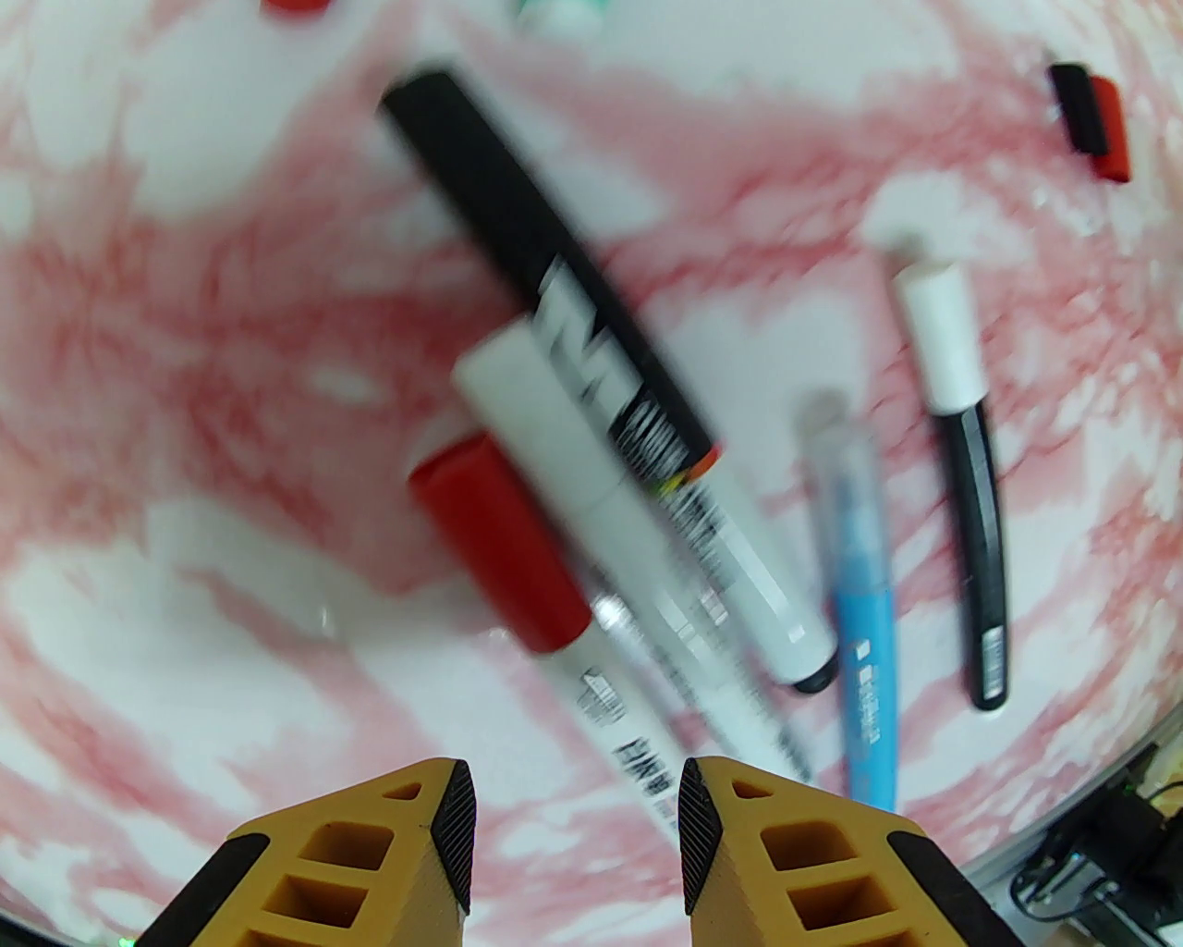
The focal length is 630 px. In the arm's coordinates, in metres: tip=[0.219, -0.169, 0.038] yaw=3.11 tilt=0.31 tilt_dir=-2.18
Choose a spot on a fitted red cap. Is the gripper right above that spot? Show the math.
Fitted red cap: pixel (502, 545)
Where the gripper would land: (513, 666)
Offset right in the picture ≈ -0.004 m
Offset up in the picture ≈ 0.032 m
Picture right, in the arm's axes = (cos(yaw), sin(yaw)) = (cos(3.11), sin(3.11)) = (-1.000, 0.032)
Picture up, in the arm's axes = (-sin(yaw), cos(yaw)) = (-0.032, -1.000)
Move = offset right × picture right + offset up × picture up = -0.004 × (-1.000, 0.032) + 0.032 × (-0.032, -1.000) = (0.003, -0.032) m
Goal = tip + move = (0.219, -0.169) + (0.003, -0.032) = (0.222, -0.201) m
Distance to move = √(0.003² + (-0.032)²) = 0.032 m
Lined up (within 0.02 m)? 0.032 ≥ 0.02, so no
